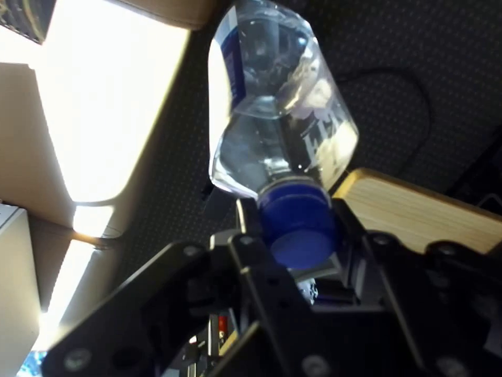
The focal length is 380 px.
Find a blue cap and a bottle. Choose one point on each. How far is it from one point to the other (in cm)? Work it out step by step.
Blue cap: at (300, 232), depth: about 14.5 cm
Bottle: at (282, 124), depth: about 17.6 cm
Offset in the image plane: about 4.6 cm
Depth offset = 17.6 - 14.5 = 3.1 cm
Straight-line distance = sqrt(offset in the image plane^2 + depth offset^2) = sqrt(4.6^2 + 3.1^2) = 5.5 cm
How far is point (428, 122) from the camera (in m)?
1.222
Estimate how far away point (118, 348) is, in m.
0.083
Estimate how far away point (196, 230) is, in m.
1.469
